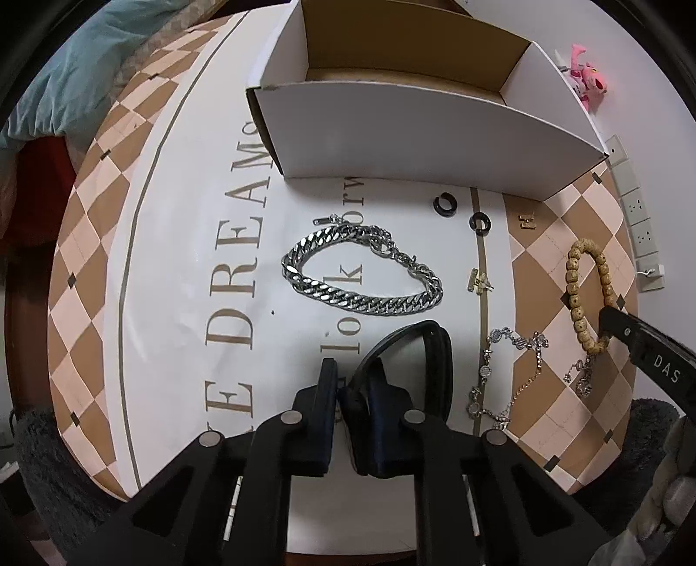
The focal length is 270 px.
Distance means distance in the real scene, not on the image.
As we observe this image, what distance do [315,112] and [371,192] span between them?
6.1 centimetres

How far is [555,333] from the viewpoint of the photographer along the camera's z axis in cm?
13.5

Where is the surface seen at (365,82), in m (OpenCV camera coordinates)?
(0.006, -0.078, 0.075)

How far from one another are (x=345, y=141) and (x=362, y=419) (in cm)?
12.6

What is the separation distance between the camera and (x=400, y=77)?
0.155 m

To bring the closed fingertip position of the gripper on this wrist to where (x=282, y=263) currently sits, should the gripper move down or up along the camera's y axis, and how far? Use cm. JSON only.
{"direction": "up", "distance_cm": 5.2}

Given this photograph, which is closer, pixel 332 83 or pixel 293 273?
pixel 332 83

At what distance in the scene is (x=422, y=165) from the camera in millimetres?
130

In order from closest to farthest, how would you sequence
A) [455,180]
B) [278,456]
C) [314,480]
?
1. [278,456]
2. [314,480]
3. [455,180]

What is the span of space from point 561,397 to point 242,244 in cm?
22.5

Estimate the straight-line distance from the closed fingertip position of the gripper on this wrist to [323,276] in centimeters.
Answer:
4.7

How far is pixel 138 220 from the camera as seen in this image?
0.137m

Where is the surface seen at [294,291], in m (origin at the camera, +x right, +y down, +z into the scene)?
(-0.028, -0.002, 0.134)

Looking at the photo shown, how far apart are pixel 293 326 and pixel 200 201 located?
9.8 centimetres

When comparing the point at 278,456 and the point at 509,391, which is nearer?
the point at 278,456

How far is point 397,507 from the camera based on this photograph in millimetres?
119

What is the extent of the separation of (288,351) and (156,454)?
123 millimetres

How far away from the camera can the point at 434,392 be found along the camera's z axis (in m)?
0.122

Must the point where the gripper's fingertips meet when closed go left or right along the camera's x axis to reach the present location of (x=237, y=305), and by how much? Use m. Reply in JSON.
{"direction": "left", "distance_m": 0.059}

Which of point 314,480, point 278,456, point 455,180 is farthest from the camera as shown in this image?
point 455,180

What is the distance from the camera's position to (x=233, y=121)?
0.486 ft

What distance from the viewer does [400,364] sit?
13.1 centimetres

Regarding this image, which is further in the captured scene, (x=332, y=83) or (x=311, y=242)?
(x=311, y=242)

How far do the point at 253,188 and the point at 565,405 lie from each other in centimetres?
25.0

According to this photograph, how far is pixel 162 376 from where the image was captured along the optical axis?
0.410 ft

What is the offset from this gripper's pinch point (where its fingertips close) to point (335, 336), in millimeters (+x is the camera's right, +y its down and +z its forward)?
(-7, -15, 1)

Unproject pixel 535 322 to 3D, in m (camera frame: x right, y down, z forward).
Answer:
(0.115, 0.016, 0.136)
